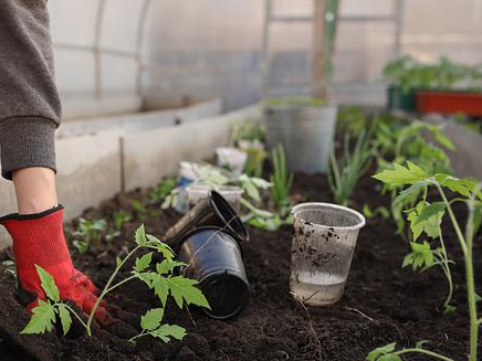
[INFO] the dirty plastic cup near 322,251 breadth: 76 millimeters
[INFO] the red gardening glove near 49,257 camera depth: 1036 millimeters
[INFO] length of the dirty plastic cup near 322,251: 130 millimeters
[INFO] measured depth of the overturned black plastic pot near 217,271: 1072 millimeters
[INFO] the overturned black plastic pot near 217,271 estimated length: 113 millimeters
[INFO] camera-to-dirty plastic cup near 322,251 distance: 1122 millimeters
